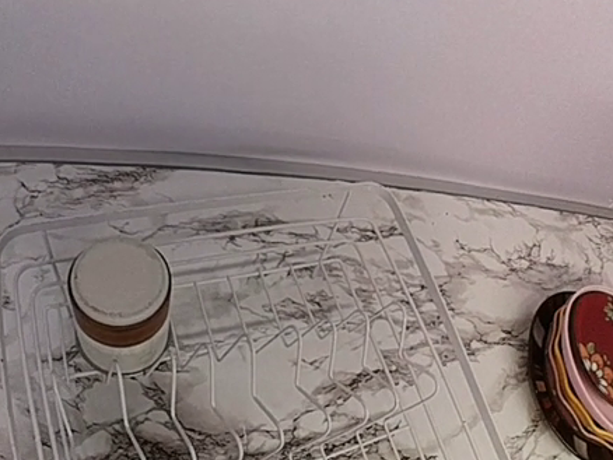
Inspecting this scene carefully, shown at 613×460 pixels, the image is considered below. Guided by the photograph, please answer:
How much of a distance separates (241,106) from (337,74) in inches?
4.13

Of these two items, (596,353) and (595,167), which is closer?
(596,353)

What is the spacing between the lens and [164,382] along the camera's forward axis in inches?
14.20

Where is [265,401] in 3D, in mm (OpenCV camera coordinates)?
(-35, 143, 375)

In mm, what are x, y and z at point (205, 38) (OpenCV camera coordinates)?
(-93, -177, 405)

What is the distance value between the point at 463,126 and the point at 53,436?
536 mm

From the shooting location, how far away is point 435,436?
398mm

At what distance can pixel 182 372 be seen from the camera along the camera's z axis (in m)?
0.37

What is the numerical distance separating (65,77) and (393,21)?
321 millimetres

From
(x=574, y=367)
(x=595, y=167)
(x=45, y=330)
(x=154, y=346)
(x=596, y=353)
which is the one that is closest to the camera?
(x=154, y=346)

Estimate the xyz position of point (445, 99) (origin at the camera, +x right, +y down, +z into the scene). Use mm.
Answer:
(156, -148, 506)

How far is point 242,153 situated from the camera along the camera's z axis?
535mm

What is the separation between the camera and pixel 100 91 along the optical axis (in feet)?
1.42

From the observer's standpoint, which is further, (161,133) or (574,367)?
(161,133)

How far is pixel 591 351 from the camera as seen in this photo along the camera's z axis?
438mm

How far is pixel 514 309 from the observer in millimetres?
514

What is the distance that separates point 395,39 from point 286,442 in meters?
0.38

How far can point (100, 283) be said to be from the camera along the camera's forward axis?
0.28m

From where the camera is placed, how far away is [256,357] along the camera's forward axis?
1.301 feet

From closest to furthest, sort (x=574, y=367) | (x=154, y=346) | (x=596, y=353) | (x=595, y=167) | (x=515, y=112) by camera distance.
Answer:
(x=154, y=346)
(x=574, y=367)
(x=596, y=353)
(x=515, y=112)
(x=595, y=167)

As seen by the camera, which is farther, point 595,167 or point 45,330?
point 595,167

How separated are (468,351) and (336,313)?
149mm

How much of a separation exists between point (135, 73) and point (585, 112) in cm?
54.2
